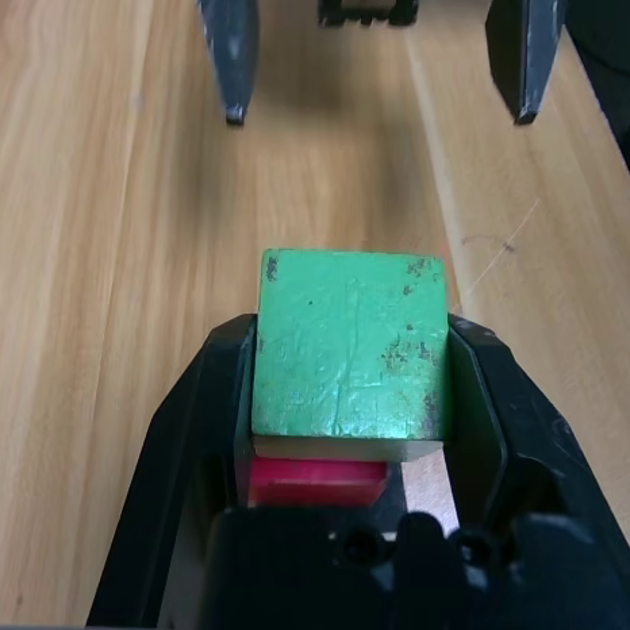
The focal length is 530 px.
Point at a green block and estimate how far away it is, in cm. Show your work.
Pixel: (352, 383)
Edge pixels: (257, 352), (445, 360)
Size in pixels = √((445 − 257)² + (360 − 352)²) = 188 px
True size ≈ 3.7 cm
Depth = focal length × true size / size in pixels = 530 × 3.7 / 188 = 10.4 cm
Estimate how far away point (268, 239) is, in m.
0.221
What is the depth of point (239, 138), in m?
0.249
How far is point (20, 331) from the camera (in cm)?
19.9
